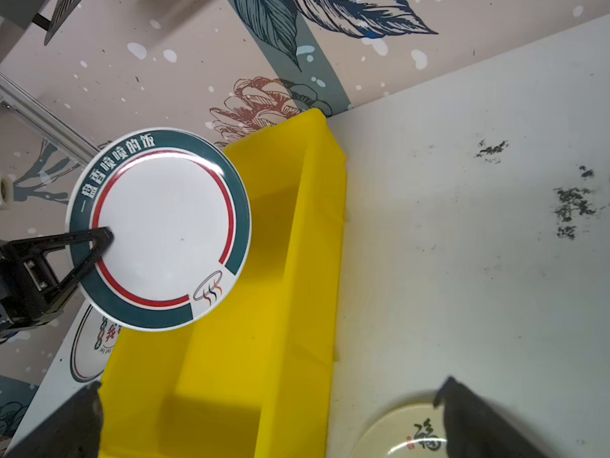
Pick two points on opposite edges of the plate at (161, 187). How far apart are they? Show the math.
True span ≈ 18.6 cm
Edge pixels: (137, 131), (184, 325)
Span in the image = sqrt((184 - 137)^2 + (325 - 131)^2) = 200 px
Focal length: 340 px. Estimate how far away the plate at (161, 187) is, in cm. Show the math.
Depth = focal length * true span / span in the image = 340 * 18.6 / 200 = 31.6 cm
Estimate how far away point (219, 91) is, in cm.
60.8
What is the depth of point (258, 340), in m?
0.393
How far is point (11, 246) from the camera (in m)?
0.281
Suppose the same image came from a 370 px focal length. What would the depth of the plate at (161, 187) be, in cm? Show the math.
Depth = focal length * true span / span in the image = 370 * 18.6 / 200 = 34.4 cm
